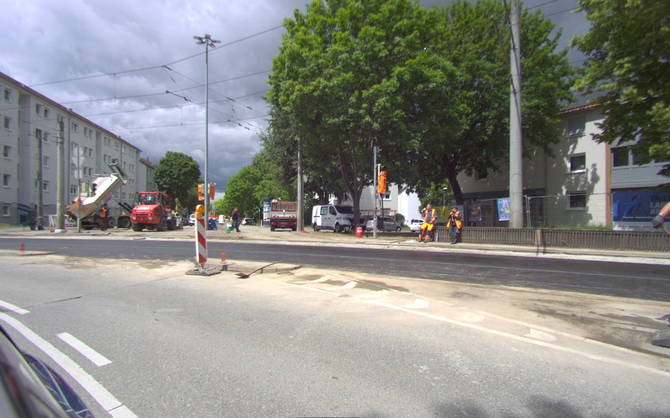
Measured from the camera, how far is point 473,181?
3211 cm

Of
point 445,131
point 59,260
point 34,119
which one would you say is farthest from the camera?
point 34,119

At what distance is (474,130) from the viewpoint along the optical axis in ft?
78.0

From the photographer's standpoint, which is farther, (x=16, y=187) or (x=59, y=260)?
(x=16, y=187)

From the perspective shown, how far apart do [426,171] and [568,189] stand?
10.0 m

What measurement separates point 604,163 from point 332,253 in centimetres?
2248

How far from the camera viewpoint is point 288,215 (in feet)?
83.9

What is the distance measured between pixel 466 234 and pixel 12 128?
43.7 m

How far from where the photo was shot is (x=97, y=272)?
329 inches

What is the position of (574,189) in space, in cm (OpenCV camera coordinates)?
(1751, -127, 2489)

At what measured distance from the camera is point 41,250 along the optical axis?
12.8m

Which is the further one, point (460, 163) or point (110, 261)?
point (460, 163)

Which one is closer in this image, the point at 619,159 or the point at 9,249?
the point at 9,249

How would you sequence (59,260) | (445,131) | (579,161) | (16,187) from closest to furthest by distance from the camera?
1. (59,260)
2. (445,131)
3. (579,161)
4. (16,187)

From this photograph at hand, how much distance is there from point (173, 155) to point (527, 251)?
241ft

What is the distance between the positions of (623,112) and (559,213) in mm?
12490

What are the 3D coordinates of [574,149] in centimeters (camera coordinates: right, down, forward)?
(1750, -406, 2486)

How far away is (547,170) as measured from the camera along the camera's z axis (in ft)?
86.7

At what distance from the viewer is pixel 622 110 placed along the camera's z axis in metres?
14.7

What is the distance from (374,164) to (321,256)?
7.03 metres

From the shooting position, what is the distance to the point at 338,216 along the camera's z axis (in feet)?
73.4

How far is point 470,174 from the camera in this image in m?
27.1

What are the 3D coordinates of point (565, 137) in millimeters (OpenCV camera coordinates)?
(17193, -5034, 25438)
